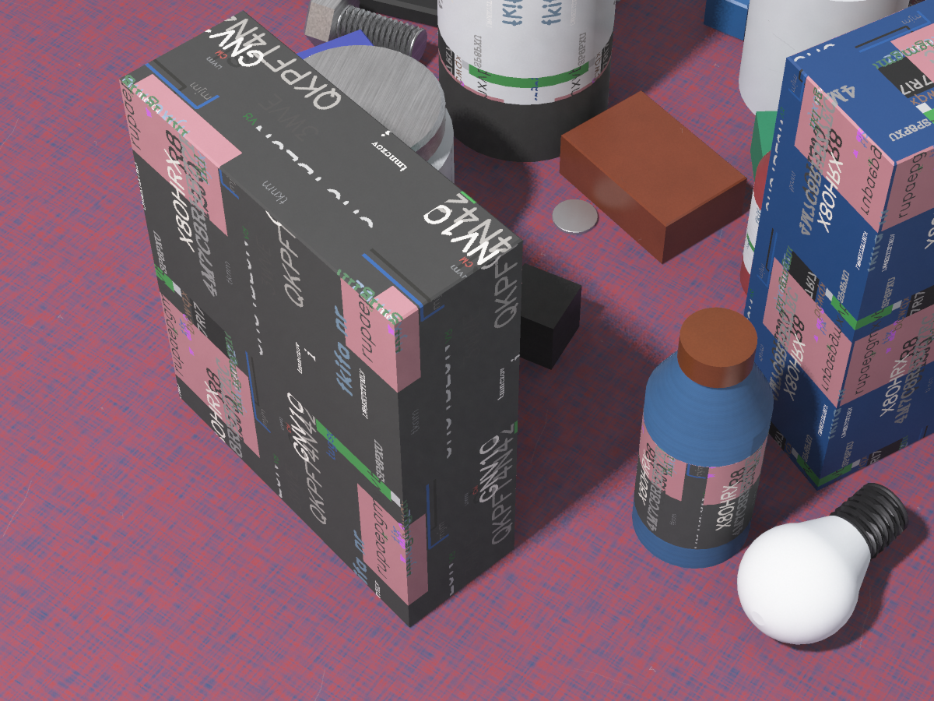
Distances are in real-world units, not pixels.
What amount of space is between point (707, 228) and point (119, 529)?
1.044 feet

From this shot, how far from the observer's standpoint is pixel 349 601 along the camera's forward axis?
0.823 meters

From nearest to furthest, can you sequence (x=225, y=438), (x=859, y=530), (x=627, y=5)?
1. (x=859, y=530)
2. (x=225, y=438)
3. (x=627, y=5)

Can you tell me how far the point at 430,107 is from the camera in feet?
2.841

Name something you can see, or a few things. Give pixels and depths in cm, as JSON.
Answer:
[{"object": "box", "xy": [652, 176], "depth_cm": 94.2}, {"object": "bolt", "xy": [354, 19], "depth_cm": 102.0}]

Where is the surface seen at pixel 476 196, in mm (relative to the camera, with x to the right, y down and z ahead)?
(5, -77, 972)

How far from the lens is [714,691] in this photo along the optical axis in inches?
31.31

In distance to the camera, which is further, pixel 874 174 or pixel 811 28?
pixel 811 28

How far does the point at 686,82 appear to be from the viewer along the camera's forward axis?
1024mm

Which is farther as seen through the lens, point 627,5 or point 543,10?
point 627,5

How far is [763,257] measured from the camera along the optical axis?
81.5 cm

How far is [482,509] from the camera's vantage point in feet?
2.604

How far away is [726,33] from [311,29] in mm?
223

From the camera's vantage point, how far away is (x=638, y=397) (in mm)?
891

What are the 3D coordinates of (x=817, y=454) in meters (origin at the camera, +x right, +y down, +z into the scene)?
(0.152, 0.045, 0.843)

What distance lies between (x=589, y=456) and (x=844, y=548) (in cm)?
13.2

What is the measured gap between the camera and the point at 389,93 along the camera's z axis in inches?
34.33

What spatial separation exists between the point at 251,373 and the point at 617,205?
0.235 meters
